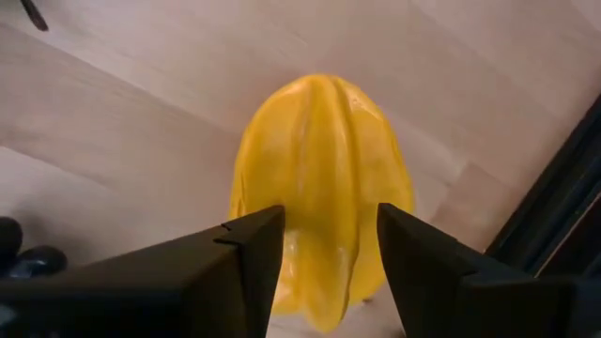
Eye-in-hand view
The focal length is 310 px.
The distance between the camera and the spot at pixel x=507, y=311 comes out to 1.9 in.
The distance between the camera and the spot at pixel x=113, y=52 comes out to 5.0 in.
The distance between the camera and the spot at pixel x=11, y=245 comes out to 5.1 in.
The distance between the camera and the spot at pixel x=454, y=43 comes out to 6.1 in.
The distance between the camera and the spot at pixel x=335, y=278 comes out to 4.5 in.
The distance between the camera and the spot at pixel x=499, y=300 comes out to 1.9 in.
